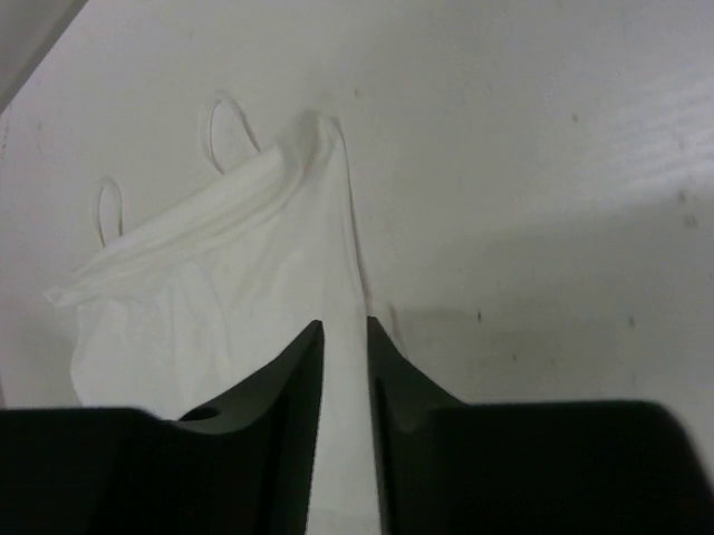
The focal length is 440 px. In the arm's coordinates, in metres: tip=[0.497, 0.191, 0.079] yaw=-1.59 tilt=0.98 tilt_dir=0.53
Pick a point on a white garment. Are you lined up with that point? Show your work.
White garment: at (190, 301)
Going straight down, the gripper lands at: (421, 307)
Error right in the picture ≈ -0.175 m
Error up in the picture ≈ -0.012 m
Picture right, in the arm's axes = (cos(yaw), sin(yaw)) = (cos(-1.59), sin(-1.59)) = (-0.019, -1.000)
Picture up, in the arm's axes = (-sin(yaw), cos(yaw)) = (1.000, -0.019)
Move = error right × picture right + error up × picture up = -0.175 × (-0.019, -1.000) + (-0.012) × (1.000, -0.019) = (-0.009, 0.175) m
Goal = tip + move = (0.497, 0.191) + (-0.009, 0.175) = (0.488, 0.366) m
Distance to move = √((-0.009)² + 0.175²) = 0.175 m
Lined up (within 0.02 m)? 0.175 ≥ 0.02, so no
